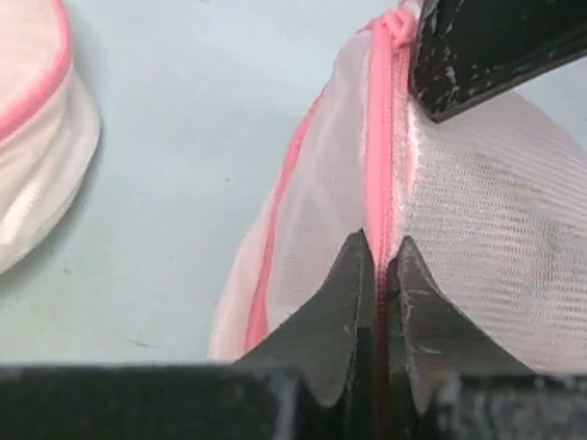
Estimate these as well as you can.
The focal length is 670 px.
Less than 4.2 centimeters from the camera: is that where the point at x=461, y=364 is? No.
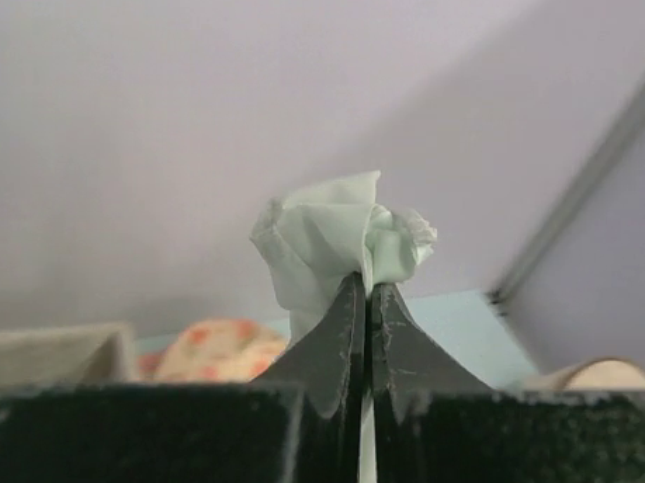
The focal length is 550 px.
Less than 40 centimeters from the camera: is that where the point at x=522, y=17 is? No.
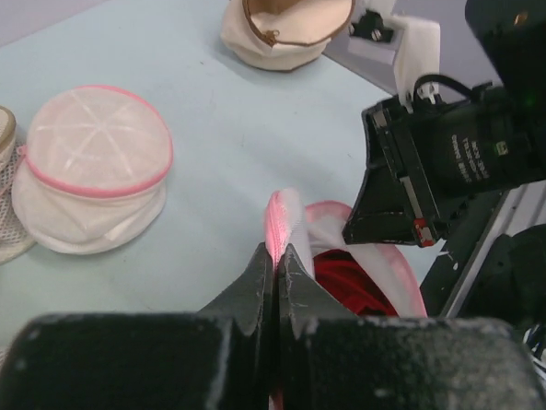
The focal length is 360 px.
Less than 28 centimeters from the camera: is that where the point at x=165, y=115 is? No.
